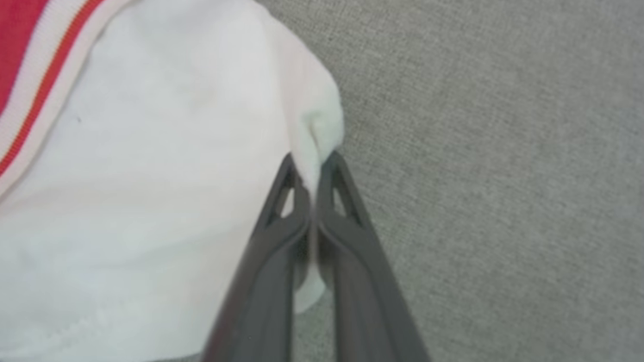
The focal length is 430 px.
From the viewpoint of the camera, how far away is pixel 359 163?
148mm

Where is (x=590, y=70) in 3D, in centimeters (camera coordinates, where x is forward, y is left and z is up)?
(16.8, -10.9, 4.5)

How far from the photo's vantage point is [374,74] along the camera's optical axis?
0.150 m

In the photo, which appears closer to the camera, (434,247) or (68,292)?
(68,292)

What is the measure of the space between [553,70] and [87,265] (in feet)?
0.582

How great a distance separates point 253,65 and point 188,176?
3.9 cm

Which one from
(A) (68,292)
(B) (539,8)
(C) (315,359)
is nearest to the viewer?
(A) (68,292)

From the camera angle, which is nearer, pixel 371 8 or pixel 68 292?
pixel 68 292

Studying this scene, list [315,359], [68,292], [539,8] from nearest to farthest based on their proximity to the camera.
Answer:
[68,292]
[315,359]
[539,8]

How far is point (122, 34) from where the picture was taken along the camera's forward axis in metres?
0.120

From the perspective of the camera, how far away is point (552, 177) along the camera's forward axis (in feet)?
0.533

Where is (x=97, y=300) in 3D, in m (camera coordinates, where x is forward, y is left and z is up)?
(0.119, 0.063, -0.034)

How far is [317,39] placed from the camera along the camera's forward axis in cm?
14.6

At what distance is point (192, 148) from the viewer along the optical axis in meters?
0.124

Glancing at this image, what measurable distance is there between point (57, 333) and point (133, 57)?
83mm

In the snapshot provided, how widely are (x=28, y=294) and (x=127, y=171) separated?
0.140 ft

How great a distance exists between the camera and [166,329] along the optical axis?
12.4 cm

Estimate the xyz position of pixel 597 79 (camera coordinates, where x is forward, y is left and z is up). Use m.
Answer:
(0.169, -0.112, 0.041)

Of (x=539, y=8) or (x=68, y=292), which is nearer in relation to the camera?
(x=68, y=292)

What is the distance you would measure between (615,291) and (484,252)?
0.188 ft

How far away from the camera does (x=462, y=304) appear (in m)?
0.154

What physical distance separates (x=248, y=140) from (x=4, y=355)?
0.096 meters

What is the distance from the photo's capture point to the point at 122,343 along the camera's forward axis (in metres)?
0.124
